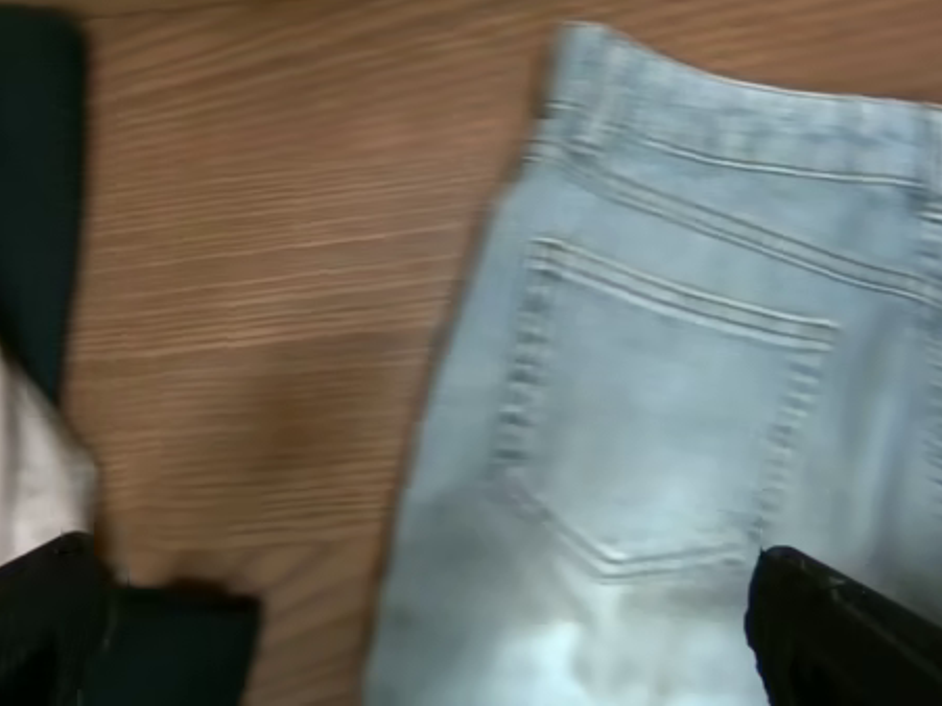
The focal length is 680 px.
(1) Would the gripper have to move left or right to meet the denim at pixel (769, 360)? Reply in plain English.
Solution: The lateral correction needed for the denim at pixel (769, 360) is to the right.
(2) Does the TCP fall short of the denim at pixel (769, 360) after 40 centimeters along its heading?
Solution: no
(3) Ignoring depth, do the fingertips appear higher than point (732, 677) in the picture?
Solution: Yes.
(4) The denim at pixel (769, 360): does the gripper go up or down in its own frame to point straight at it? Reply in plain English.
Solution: For pointing at the denim at pixel (769, 360), the required vertical shift in gripper coordinates is down.
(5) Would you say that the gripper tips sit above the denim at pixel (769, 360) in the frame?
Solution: No.
